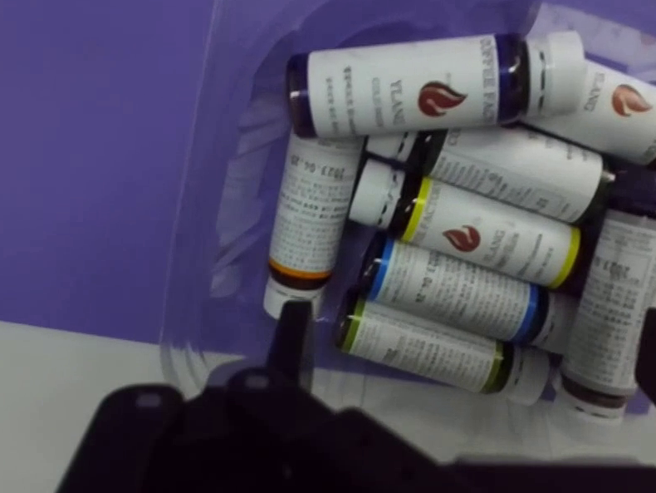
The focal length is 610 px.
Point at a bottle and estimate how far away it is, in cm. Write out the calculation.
Location: (438, 352)
Opposite edges: (338, 317), (545, 384)
Size in pixels = √((545 - 338)² + (384 - 317)²) = 218 px
True size ≈ 8.1 cm
Depth = focal length · true size / size in pixels = 610 · 8.1 / 218 = 22.7 cm
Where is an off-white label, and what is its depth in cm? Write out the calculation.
Location: (415, 86)
Opposite edges: (310, 94), (498, 79)
Size in pixels = √((498 - 310)² + (94 - 79)²) = 189 px
True size ≈ 5.0 cm
Depth = focal length · true size / size in pixels = 610 · 5.0 / 189 = 16.1 cm
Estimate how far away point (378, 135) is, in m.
0.187
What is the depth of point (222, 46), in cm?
20.4
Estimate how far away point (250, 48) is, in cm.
20.3
